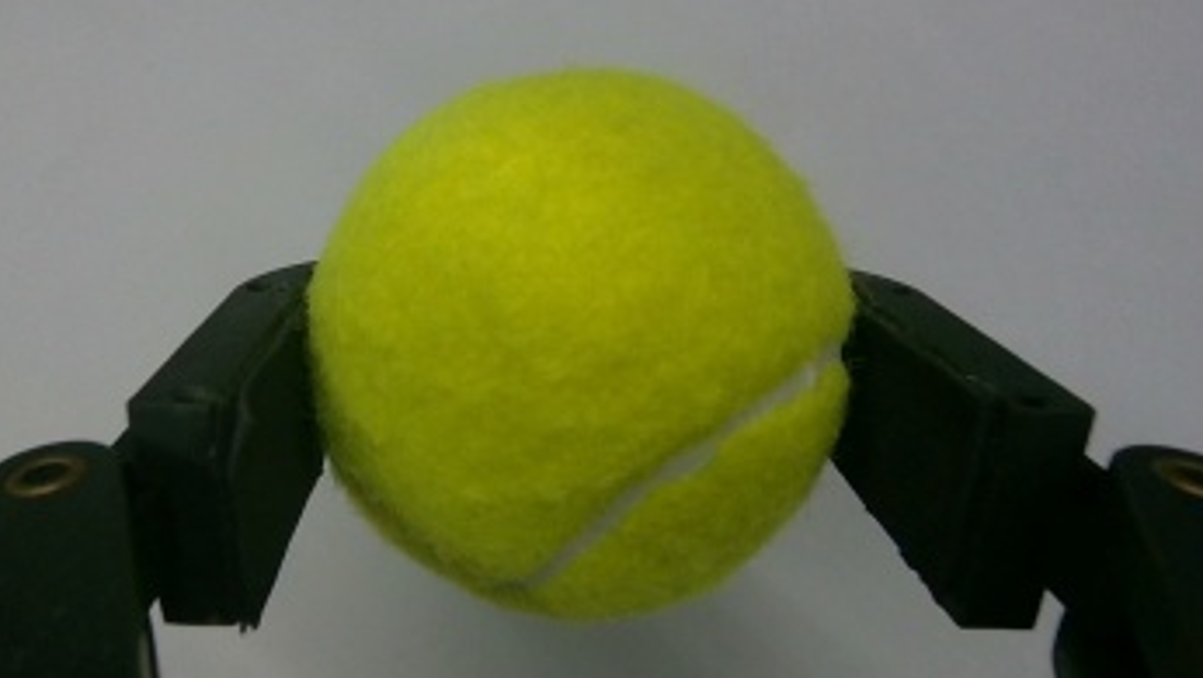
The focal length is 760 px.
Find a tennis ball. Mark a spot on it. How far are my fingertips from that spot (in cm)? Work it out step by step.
Where the fingertips would meet: at (566, 314), depth ≈ 11.2 cm
Tennis ball: at (582, 297), depth ≈ 7.1 cm
Forward = object depth - fingertip depth = 7.1 - 11.2 = -4.1 cm
Right of the fingertips ≈ -0.2 cm
Down from the fingertips ≈ -0.4 cm
Straight-line distance = √(forward² + right² + down²) = √((-4.1)² + (-0.2)² + (-0.4)²) = 4.1 cm
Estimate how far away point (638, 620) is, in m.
0.156
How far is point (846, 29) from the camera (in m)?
0.220
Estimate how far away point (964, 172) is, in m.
0.198
